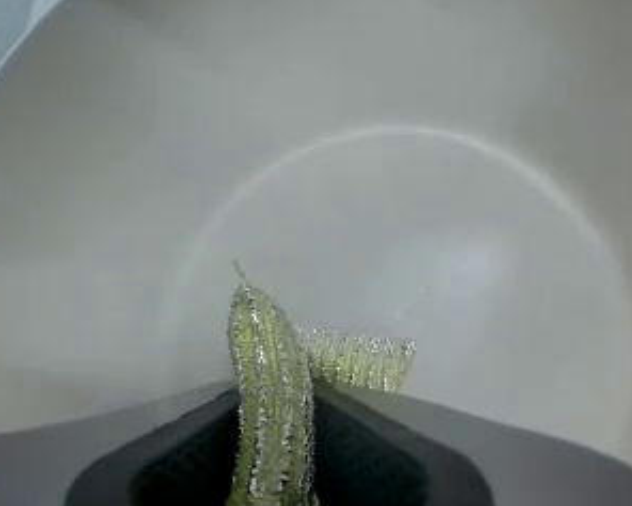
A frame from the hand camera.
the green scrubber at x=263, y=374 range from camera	3.5 in
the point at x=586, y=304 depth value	4.4 in
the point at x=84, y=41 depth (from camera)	3.3 in
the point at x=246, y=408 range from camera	3.4 in
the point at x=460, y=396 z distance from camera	4.5 in
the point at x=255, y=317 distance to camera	3.7 in
